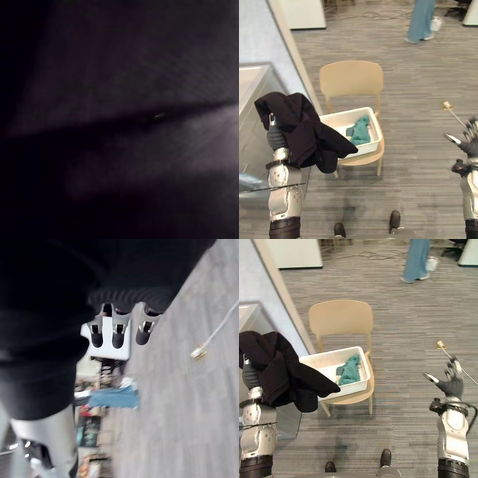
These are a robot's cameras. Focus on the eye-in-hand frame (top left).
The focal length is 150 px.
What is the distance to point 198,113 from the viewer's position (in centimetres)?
6.6

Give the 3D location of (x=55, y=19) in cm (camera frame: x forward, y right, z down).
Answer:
(4.4, -1.9, -2.9)

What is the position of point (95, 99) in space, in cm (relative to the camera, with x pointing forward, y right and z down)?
(5.2, -0.8, -0.7)

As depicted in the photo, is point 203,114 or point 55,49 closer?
point 55,49

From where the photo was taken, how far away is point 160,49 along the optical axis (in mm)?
47

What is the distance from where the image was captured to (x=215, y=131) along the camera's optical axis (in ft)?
0.217

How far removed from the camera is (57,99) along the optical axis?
49 mm

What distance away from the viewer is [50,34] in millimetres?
46

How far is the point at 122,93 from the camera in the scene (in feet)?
0.170

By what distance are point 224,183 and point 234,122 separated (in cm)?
2.7

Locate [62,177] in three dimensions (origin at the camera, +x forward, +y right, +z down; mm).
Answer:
(53, -21, 21)

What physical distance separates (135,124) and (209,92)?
29 mm

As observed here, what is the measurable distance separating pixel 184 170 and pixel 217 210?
0.016 m

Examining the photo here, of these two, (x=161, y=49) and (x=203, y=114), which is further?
(x=203, y=114)

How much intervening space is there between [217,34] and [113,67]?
0.033m

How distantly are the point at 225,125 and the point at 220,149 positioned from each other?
11 millimetres

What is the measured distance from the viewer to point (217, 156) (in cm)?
6.5

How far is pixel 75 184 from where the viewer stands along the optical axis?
44 millimetres

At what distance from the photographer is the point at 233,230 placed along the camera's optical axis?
6.7 centimetres
